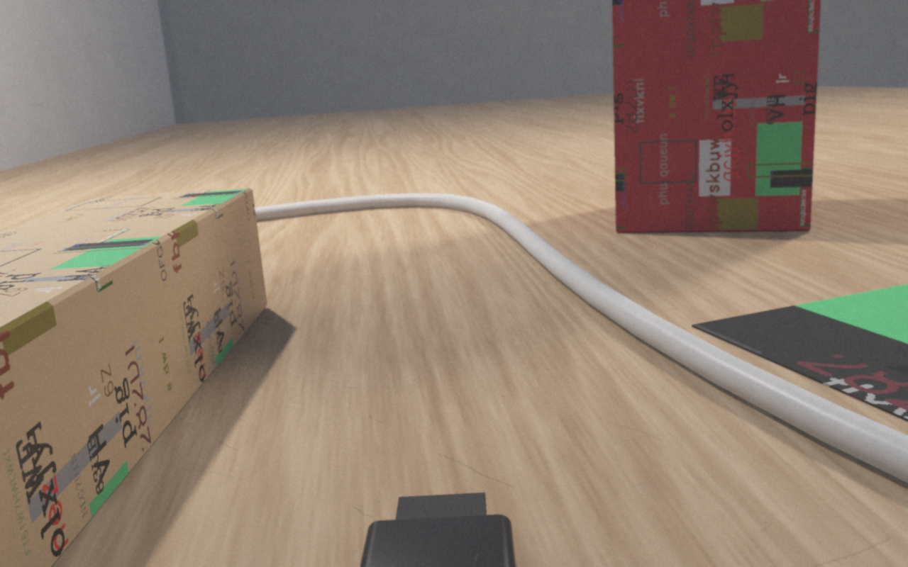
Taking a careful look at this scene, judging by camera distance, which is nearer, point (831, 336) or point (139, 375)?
point (139, 375)

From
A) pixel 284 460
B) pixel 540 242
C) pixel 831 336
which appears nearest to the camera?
pixel 284 460

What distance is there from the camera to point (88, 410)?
0.132m

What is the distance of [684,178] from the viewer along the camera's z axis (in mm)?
308

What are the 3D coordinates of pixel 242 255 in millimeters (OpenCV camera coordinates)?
(-58, -8, 226)

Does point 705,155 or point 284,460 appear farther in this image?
point 705,155

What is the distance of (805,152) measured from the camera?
29.4 centimetres

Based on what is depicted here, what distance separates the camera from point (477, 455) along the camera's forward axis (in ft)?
0.476

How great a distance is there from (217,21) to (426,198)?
100.20 inches

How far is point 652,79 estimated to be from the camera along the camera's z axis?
0.990 feet

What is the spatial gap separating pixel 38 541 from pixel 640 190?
0.247 meters

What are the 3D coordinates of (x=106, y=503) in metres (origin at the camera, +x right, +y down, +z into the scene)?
(-0.058, 0.037, 0.137)

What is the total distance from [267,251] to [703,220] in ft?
0.560

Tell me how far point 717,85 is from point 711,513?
0.694 ft

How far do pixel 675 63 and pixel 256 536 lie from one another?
238 millimetres

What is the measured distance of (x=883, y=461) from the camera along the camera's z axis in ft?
0.418

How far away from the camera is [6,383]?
110 millimetres

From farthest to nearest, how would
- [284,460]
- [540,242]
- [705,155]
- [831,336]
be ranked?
[705,155] → [540,242] → [831,336] → [284,460]

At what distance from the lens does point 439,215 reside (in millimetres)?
388

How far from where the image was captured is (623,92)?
0.306 m

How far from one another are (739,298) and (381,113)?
1255 mm

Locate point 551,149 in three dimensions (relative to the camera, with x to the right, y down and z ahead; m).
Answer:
(0.076, -0.104, 0.642)

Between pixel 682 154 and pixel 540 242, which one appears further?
pixel 682 154
